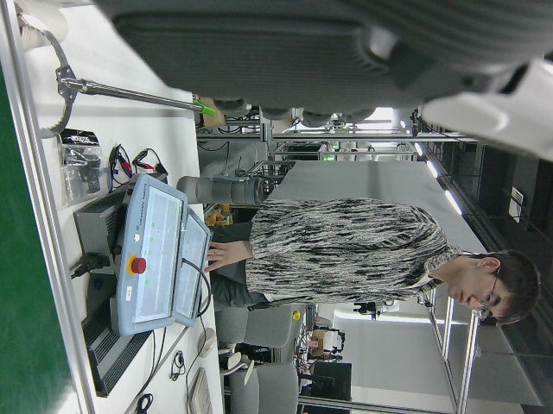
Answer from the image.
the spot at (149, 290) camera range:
79.9 cm
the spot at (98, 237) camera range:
71.1 cm
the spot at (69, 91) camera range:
61.0 cm
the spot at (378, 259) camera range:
122.4 cm
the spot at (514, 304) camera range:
111.4 cm
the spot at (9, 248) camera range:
25.8 cm
